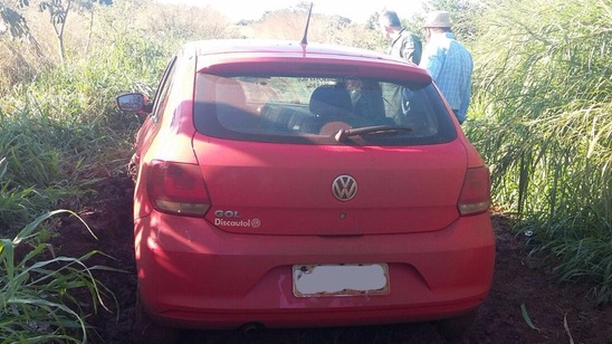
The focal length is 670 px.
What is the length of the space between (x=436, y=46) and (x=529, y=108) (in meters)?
1.15

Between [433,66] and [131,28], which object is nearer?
[433,66]

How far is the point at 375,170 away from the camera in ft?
9.38

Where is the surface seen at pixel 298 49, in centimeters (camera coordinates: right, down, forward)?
(-4, -64, 351)

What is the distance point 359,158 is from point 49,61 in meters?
7.75

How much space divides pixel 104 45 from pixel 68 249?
6847mm

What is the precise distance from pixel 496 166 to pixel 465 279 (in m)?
2.50

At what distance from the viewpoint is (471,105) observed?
7260mm

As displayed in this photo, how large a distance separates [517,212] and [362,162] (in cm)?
276

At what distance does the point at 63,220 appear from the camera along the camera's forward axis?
4278 millimetres

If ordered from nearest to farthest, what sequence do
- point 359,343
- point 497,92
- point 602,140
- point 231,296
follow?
point 231,296
point 359,343
point 602,140
point 497,92

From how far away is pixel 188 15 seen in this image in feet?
65.7

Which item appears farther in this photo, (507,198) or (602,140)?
(507,198)

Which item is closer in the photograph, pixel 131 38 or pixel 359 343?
pixel 359 343

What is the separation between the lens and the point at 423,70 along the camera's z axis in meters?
3.41

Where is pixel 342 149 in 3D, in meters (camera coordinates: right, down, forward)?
(0.16, -0.10, 2.90)

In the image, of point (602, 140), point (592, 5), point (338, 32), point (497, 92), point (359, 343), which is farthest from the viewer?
point (338, 32)

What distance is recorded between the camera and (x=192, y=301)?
2737 millimetres

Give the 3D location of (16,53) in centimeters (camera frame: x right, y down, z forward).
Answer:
(-408, -168, 941)

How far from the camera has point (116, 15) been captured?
12248 millimetres

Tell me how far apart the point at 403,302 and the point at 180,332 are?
43.9 inches

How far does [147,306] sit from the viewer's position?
2.84 m

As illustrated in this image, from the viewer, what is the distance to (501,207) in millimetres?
5616
